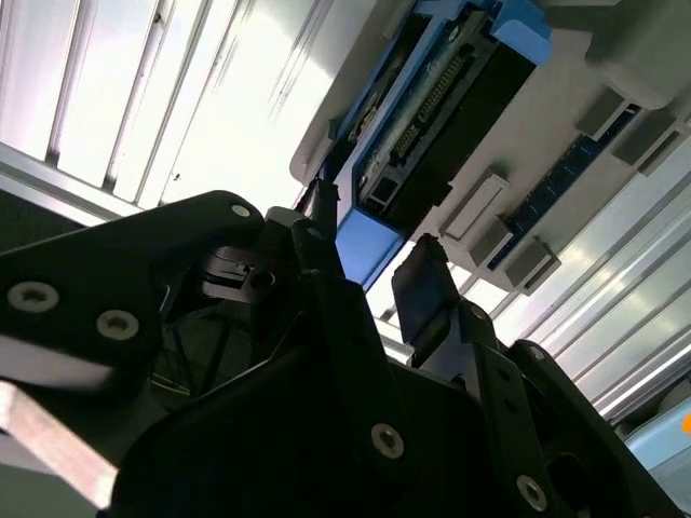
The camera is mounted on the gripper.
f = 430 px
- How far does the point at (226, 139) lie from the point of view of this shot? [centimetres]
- About 29.3 cm.
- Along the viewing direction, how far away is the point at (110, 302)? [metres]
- Depth: 0.067 m.
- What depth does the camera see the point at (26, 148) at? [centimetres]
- Somewhere near 29.5 cm.
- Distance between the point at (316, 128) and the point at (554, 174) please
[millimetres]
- Roughly 162 mm in a straight line.
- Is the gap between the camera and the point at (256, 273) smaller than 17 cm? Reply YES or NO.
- YES.
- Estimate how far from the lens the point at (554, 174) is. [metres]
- I'd estimate 0.287 m.
